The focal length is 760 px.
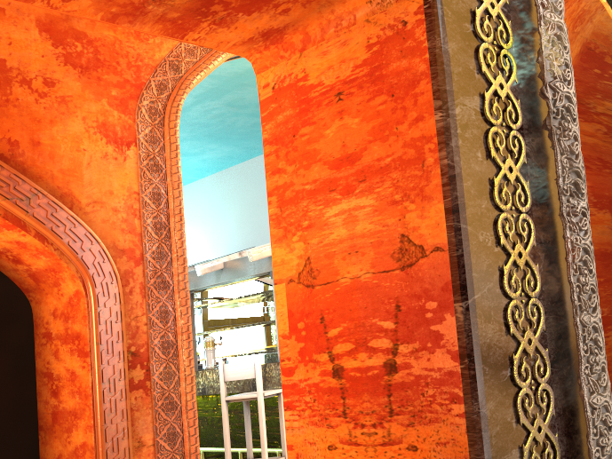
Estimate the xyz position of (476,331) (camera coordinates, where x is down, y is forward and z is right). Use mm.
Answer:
(368, 2656, 612)

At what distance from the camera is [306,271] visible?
3349mm

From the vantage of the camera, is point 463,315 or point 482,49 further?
point 482,49

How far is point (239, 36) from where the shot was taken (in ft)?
11.3

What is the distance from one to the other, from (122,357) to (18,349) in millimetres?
913

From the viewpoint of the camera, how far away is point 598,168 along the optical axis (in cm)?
968

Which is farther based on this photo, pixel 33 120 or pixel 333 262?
pixel 33 120

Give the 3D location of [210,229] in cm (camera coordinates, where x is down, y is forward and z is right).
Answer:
(1, 1334, -155)

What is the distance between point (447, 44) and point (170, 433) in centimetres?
356

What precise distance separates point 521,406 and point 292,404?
1.08 meters

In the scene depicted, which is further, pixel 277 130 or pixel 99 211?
pixel 99 211

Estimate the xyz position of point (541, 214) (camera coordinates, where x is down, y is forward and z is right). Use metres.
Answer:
(-0.07, 3.03, 0.97)

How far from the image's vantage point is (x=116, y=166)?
18.1 ft

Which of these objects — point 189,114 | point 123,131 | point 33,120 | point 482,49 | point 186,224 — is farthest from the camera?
point 186,224

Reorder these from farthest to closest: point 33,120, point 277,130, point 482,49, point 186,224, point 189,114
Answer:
point 186,224 → point 189,114 → point 33,120 → point 277,130 → point 482,49

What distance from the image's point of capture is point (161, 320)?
216 inches

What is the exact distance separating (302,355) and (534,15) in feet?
5.89

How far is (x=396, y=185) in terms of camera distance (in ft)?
9.64

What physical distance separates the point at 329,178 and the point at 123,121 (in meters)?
2.74

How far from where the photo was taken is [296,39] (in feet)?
11.2

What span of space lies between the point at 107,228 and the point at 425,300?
10.2 ft

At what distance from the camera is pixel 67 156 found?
5.32 metres

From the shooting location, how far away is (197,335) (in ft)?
41.9
